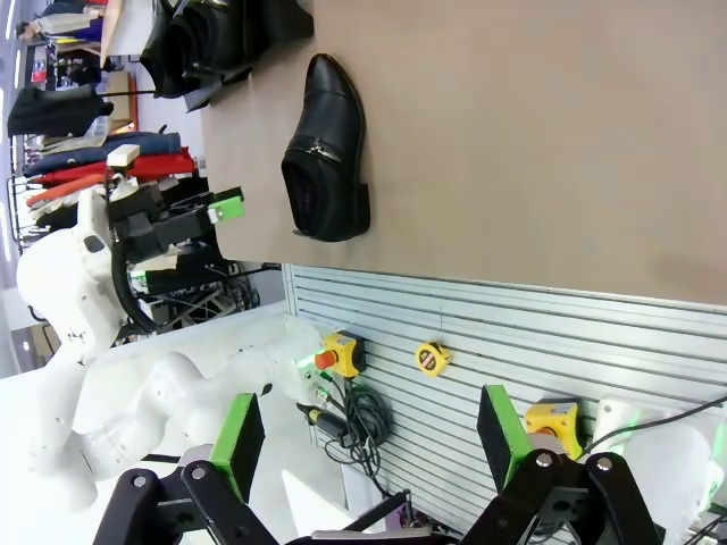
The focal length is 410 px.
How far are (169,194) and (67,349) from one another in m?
1.442

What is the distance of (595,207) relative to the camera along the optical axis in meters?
0.342

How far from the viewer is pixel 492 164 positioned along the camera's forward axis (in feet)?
1.364

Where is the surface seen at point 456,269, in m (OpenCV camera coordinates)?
(0.110, -0.015, 0.487)

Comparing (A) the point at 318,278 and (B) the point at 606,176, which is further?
(A) the point at 318,278

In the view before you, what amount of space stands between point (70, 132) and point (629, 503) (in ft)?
6.983

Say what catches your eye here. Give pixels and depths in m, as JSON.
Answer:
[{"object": "slatted panel", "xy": [511, 329], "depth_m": 0.601}, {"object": "stand", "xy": [216, 90], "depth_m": 0.739}, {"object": "shoe", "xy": [331, 153], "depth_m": 0.517}]

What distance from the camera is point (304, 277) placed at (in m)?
1.002

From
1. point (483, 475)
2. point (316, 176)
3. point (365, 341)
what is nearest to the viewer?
point (316, 176)

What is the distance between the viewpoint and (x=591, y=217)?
348 millimetres

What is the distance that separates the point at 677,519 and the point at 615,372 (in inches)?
9.82

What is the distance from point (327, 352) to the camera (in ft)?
2.759

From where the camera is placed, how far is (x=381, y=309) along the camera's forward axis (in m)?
0.819

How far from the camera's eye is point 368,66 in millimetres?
511

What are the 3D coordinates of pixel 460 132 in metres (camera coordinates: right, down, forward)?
(0.108, -0.168, 0.435)

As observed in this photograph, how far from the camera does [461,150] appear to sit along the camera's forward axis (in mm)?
441

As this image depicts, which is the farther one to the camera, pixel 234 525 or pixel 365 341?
pixel 365 341

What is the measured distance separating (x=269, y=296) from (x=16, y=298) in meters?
4.870
